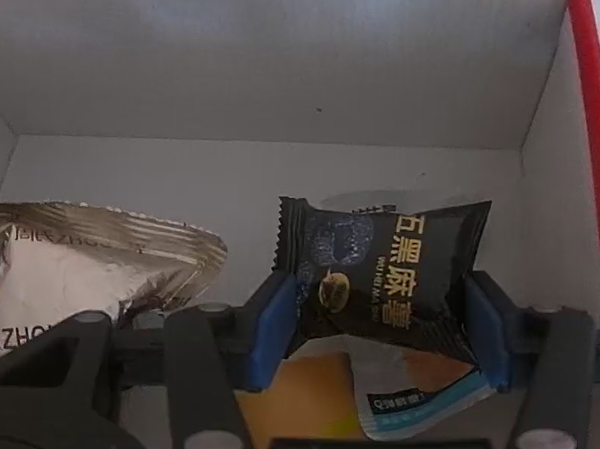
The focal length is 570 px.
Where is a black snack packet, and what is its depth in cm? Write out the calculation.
Position in the image: (383, 275)
Edges: (370, 338), (384, 209)
Apparent span = √((384 - 370)² + (338 - 209)²) = 130 px
True span ≈ 3.5 cm
Distance from the camera = focal length · true span / apparent span = 570 · 3.5 / 130 = 15.3 cm
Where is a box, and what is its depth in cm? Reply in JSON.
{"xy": [198, 91], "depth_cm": 23.9}
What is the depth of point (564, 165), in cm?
18.4
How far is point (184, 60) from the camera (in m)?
0.22
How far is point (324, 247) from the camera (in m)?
0.15
